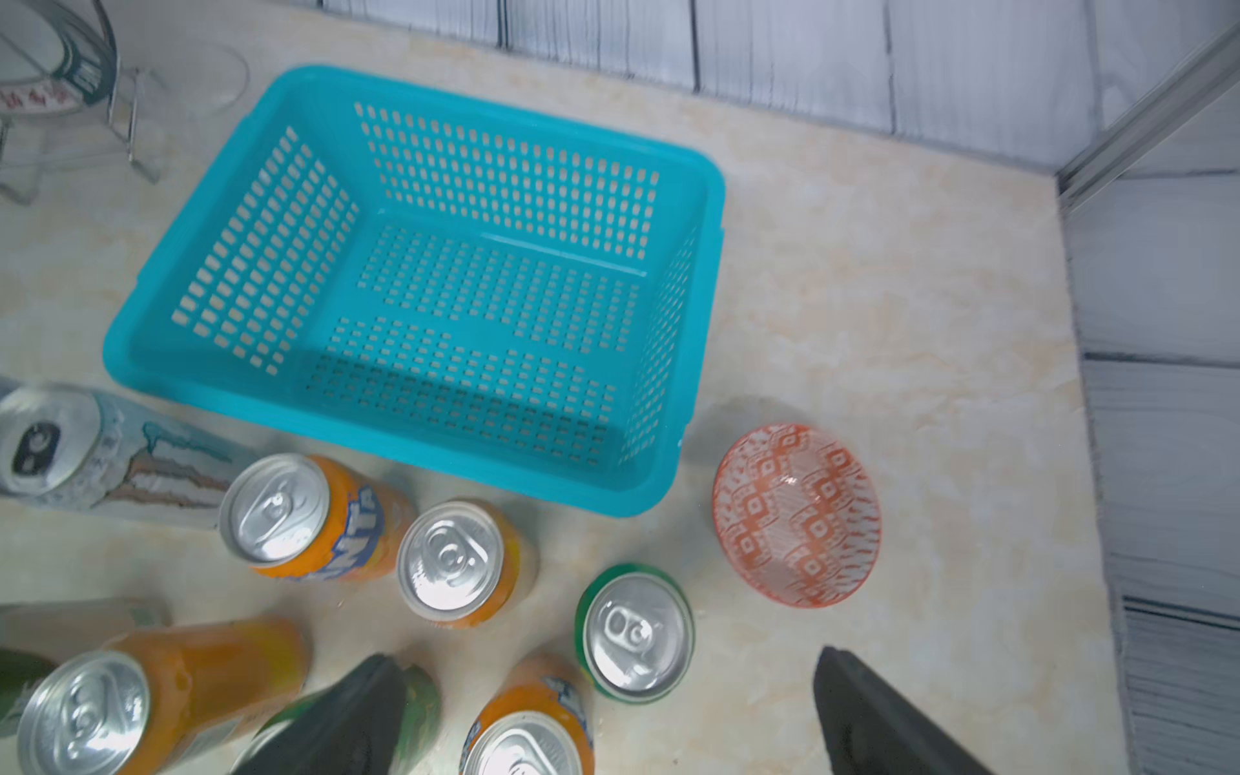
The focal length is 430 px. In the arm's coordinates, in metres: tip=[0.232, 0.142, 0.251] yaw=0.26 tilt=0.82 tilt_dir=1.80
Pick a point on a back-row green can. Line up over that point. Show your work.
Back-row green can: pixel (634, 634)
Spot straight below the gripper: (605, 616)
Gap right in the image ≈ 0.014 m
Gap up in the image ≈ -0.008 m
Image right, in the arm's axes = (cos(yaw), sin(yaw)) = (cos(0.26), sin(0.26)) = (0.966, 0.257)
Image up, in the arm's axes = (-sin(yaw), cos(yaw)) = (-0.257, 0.966)
Move = gap right · image right + gap up · image up = 0.014 · (0.966, 0.257) + (-0.008) · (-0.257, 0.966) = (0.016, -0.004) m
New position = tip + move = (0.232, 0.142) + (0.016, -0.004) = (0.248, 0.138) m
Length of the move = √(0.016² + (-0.004)²) = 0.016 m
Lined up before moving (within 0.02 m)? 0.016 < 0.02, so yes
